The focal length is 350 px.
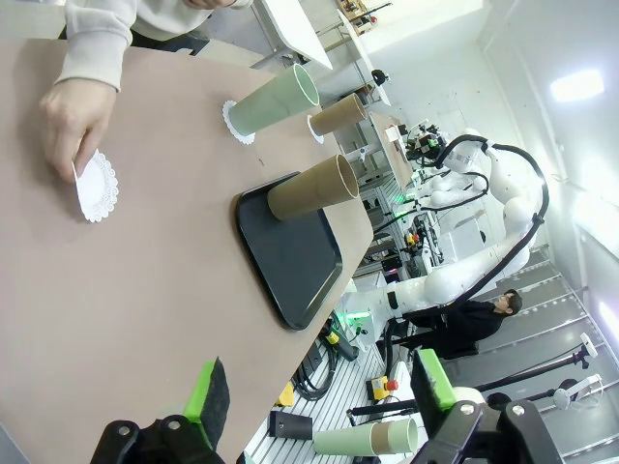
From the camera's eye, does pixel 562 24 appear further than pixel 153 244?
Yes

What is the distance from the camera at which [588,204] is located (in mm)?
2873

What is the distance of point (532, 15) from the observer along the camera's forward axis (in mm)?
2383

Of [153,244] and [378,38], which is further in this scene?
[378,38]

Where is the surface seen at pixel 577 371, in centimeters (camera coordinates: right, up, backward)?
(282.5, -144.3, -266.9)

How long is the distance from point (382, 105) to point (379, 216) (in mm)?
1505

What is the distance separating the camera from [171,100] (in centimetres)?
50.1

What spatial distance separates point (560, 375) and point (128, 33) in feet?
13.697

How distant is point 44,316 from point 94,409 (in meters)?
0.099

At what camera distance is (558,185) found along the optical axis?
362.0 cm

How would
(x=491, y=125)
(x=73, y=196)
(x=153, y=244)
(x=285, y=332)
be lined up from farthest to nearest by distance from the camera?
(x=491, y=125)
(x=285, y=332)
(x=153, y=244)
(x=73, y=196)

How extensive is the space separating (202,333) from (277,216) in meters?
0.302

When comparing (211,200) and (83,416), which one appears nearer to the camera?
(83,416)

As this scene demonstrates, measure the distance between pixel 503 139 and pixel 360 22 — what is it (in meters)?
2.783

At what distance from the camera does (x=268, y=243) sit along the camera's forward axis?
24.53 inches

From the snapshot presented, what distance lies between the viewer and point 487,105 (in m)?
4.673

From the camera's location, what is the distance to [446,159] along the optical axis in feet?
3.908

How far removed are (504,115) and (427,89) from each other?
130.2cm

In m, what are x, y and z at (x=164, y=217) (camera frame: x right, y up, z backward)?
(-0.186, 0.022, -0.429)

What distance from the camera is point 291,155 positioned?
2.719 ft

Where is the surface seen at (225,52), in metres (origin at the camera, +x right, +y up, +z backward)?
(-0.681, 1.502, -2.580)

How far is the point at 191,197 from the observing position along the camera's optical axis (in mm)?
484

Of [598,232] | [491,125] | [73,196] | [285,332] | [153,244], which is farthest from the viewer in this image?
[491,125]
